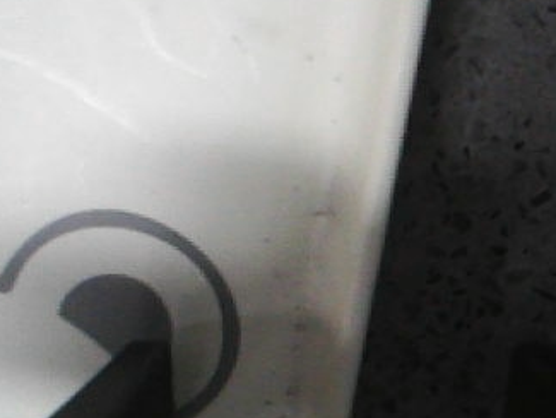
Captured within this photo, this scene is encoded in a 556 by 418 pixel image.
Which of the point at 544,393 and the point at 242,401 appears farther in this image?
the point at 242,401

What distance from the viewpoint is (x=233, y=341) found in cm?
12.5

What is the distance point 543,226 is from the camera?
0.383 ft

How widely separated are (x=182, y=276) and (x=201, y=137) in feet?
0.067

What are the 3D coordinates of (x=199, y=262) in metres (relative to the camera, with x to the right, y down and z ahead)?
(-0.011, 0.008, 0.122)

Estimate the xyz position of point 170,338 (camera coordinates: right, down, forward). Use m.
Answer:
(-0.016, 0.019, 0.126)

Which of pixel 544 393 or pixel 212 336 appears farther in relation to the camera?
pixel 212 336

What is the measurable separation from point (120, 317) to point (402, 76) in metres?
0.053

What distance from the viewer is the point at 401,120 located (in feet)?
0.372

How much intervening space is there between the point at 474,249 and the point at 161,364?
0.150 feet

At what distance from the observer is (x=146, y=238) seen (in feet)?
0.399

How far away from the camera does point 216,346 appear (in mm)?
125

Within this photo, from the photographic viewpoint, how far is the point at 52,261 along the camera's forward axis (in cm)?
12.4

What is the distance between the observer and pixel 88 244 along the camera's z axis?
0.403 feet

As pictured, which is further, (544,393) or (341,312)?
(341,312)

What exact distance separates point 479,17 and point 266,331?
0.053 m

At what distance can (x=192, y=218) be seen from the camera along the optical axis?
0.394 feet

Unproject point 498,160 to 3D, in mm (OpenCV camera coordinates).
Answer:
(30, -7, 115)

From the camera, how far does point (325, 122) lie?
0.114 metres

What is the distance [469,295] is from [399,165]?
0.072ft
